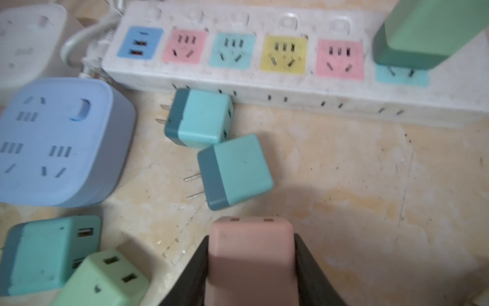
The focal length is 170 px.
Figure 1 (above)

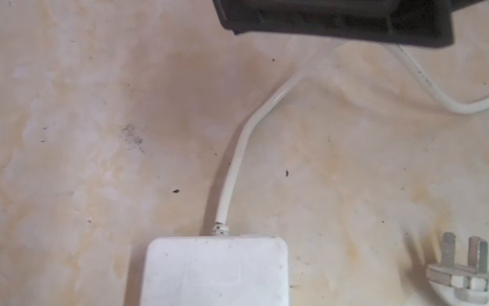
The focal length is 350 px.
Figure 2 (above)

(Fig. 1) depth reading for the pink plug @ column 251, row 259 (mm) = 75
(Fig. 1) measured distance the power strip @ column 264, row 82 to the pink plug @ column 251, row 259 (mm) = 107
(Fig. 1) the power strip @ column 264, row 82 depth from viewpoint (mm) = 128
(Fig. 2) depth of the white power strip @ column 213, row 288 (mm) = 176
